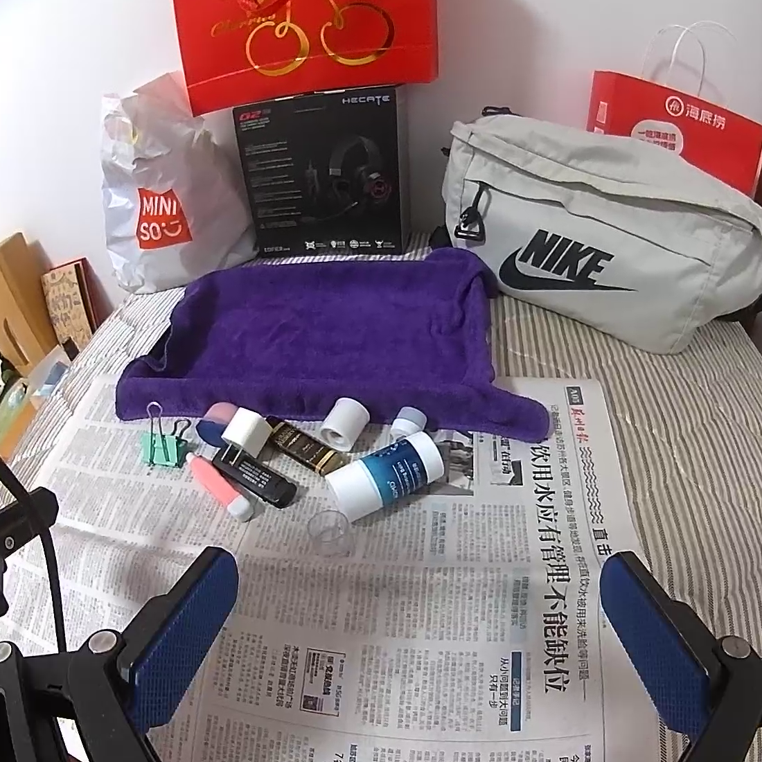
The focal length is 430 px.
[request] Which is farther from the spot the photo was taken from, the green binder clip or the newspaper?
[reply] The green binder clip
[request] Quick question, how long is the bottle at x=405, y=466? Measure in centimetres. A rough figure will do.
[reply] ~8 cm
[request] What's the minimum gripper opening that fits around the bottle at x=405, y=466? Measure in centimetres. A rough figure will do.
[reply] ~3 cm
